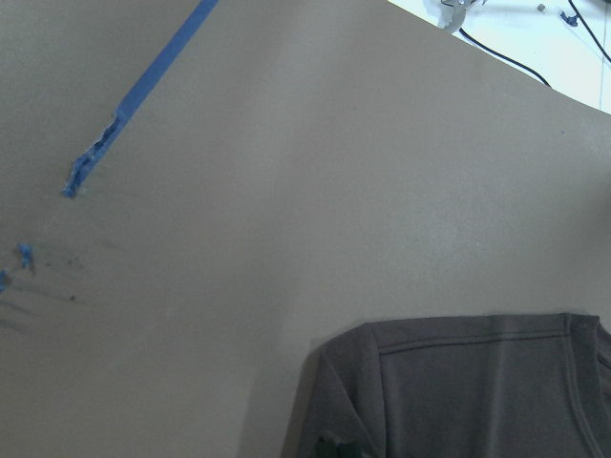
- What's the camera's distance to pixel 348,223, in inches? Round it.
- The camera's distance to pixel 348,223 comes out to 11 inches.
- Need to know the nearer one: pixel 444,422 or pixel 530,235.
- Between pixel 444,422 and pixel 530,235, the one closer to the camera is pixel 444,422.
- distance from pixel 534,25 to pixel 571,269, in inches? Round it.
- In the real scene, pixel 534,25 and pixel 571,269 are separated by 16 inches, point to point.
- How much larger is the depth of pixel 534,25 than that of pixel 469,66, in inches? Round it.
- The difference in camera distance, pixel 534,25 minus pixel 469,66, is 9 inches.
- Find the distance between pixel 530,235 and pixel 348,223. Measure in inches. Round it.
- The segment joining pixel 530,235 and pixel 348,223 has a length of 5 inches.
